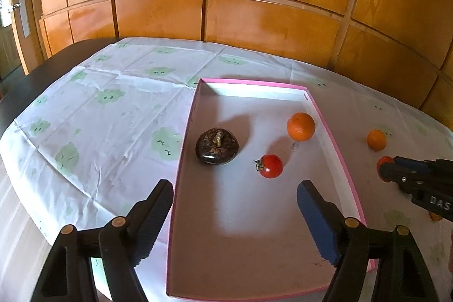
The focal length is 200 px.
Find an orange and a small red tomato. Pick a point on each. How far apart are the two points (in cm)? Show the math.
Orange: pixel (300, 124), depth ≈ 24.3 cm
Small red tomato: pixel (270, 167), depth ≈ 20.3 cm
Gap across the image ≈ 6.6 cm
Depth gap = 24.3 - 20.3 = 4.0 cm
Straight-line distance = √(gap across the image² + depth gap²) = √(6.6² + 4.0²) = 7.7 cm
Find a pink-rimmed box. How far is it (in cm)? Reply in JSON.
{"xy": [242, 243], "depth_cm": 16.0}
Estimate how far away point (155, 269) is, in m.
0.133
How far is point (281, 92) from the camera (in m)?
0.323
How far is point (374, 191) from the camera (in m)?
0.216
